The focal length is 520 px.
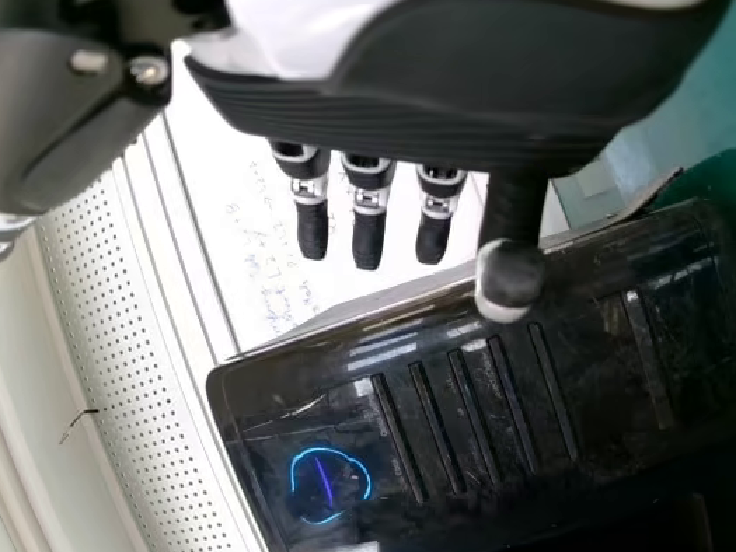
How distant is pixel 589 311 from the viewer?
20.5cm

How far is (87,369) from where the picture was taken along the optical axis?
0.847m

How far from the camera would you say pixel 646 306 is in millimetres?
200

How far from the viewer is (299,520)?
23.3cm

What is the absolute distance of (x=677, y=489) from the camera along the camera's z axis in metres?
0.204

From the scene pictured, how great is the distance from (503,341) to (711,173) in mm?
139

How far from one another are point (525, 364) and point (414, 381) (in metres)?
0.048

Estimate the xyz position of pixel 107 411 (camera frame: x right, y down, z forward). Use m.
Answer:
(-0.462, 0.233, 0.846)

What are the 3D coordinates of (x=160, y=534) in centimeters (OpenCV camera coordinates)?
(-38.4, 46.3, 84.5)

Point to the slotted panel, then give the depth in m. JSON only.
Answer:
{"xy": [461, 408], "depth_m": 0.216}

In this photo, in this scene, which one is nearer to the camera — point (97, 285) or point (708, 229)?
point (708, 229)

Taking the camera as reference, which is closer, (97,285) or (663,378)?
(663,378)

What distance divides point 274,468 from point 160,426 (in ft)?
2.240

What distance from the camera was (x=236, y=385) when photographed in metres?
0.239

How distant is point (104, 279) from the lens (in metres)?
0.822

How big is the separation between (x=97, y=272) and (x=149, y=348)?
158 mm

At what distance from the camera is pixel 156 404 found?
82.1cm
